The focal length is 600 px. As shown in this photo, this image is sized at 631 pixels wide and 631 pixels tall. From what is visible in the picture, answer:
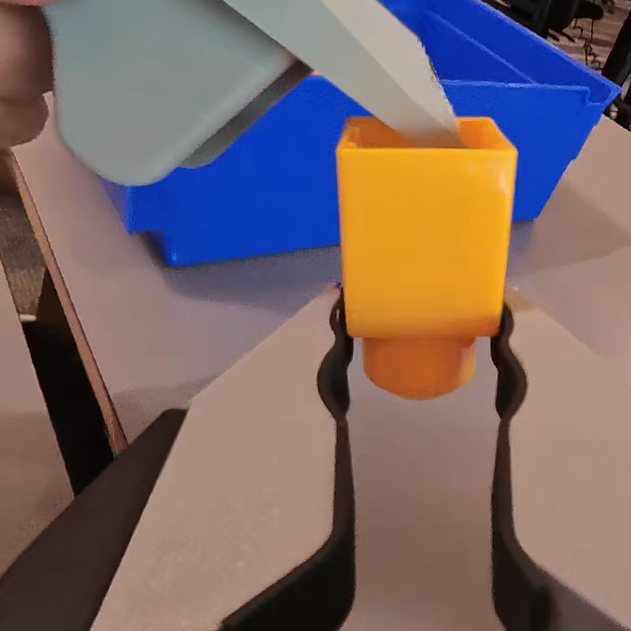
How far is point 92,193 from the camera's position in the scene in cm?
35.5

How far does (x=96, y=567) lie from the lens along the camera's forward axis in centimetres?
7.4

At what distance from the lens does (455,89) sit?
295 mm

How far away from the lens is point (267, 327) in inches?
11.50

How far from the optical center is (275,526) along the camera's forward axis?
0.076m
